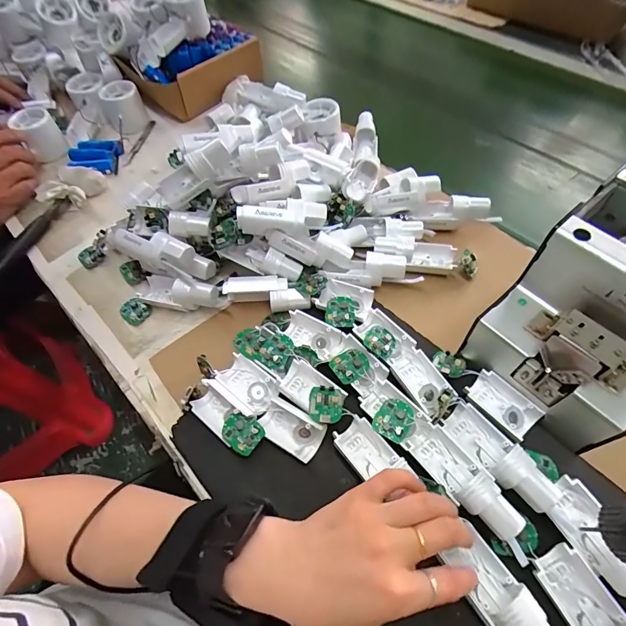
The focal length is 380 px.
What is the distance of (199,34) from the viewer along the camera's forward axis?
653mm

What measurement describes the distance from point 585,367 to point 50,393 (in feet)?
3.464

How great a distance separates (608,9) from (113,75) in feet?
2.950

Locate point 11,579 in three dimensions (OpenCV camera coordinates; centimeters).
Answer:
(-20.1, 17.8, 25.5)

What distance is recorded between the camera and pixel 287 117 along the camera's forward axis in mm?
494

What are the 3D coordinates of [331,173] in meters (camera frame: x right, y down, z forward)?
(0.022, -0.165, 0.452)

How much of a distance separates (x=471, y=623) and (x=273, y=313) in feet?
0.989

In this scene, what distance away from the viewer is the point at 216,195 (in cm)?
43.7

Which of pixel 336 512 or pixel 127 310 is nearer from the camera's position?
pixel 336 512

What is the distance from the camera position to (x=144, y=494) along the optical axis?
0.969 ft

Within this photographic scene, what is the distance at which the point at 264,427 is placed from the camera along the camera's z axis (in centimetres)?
34.3

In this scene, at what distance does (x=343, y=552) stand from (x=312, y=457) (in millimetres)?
103

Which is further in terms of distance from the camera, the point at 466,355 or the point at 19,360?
the point at 19,360

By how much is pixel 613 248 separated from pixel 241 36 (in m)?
0.648

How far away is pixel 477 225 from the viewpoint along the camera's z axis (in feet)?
1.504

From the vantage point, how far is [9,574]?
0.254 m

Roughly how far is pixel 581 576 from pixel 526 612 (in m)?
0.067

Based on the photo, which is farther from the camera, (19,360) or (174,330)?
(19,360)

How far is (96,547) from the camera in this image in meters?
0.261

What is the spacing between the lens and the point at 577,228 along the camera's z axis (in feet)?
0.905

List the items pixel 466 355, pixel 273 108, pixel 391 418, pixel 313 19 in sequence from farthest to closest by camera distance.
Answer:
1. pixel 313 19
2. pixel 273 108
3. pixel 466 355
4. pixel 391 418

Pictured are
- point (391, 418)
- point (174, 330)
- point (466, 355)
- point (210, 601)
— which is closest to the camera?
point (210, 601)

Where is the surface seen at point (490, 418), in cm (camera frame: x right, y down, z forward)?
(15.0, 8.9, 32.5)
